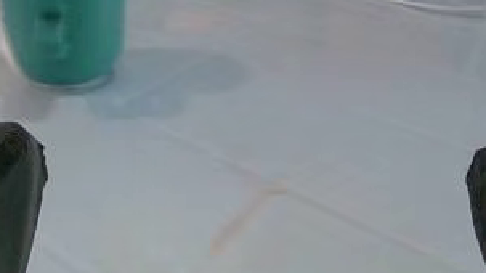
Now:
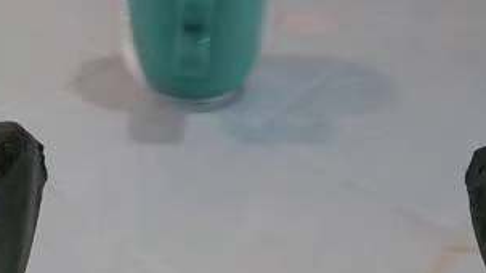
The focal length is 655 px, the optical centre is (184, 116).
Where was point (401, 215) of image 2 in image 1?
[232, 170]
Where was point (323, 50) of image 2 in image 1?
[193, 44]
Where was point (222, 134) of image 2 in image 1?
[87, 112]
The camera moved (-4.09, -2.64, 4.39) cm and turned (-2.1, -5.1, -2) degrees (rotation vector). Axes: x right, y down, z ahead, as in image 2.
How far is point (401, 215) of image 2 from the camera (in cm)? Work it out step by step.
Same point in image 1: (232, 170)
Lens distortion: small
Without the rotation = (232, 170) rotated by (2.1, 5.1, 2) degrees = (289, 149)
Parallax in x = 289 - 401 = -112 px
Pixels from centre = 289 - 184 = 105 px
Depth = (focal length * move right - pixels from centre * move ahead) / parallax = (655 * (-4.09) - 105 * 4.39) / (-112) = (-2678.95 - 460.95) / (-112) = -3139.9 / (-112) = 28.0 cm
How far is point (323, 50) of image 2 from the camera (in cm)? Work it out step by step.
Same point in image 1: (193, 44)
Lens distortion: small
Without the rotation = (193, 44) rotated by (2.1, 5.1, 2) degrees = (255, 21)
Parallax in x = 255 - 323 = -68 px
Pixels from centre = 255 - 184 = 71 px
Depth = (focal length * move right - pixels from centre * move ahead) / parallax = (655 * (-4.09) - 71 * 4.39) / (-68) = (-2678.95 - 311.69) / (-68) = -2990.64 / (-68) = 44.0 cm
